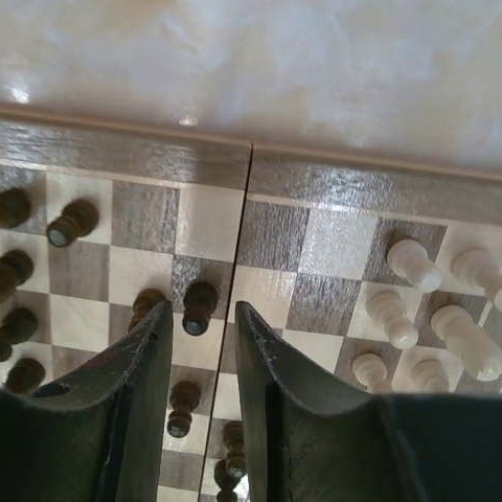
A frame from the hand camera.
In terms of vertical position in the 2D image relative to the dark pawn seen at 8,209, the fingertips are further down.
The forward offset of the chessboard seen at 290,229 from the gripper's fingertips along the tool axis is 0.044 metres.
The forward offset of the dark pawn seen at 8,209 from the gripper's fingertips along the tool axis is 0.046 metres.
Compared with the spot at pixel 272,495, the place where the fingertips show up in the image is higher.
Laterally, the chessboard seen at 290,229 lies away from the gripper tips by 0.037 metres to the right.
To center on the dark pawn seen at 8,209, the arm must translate left.
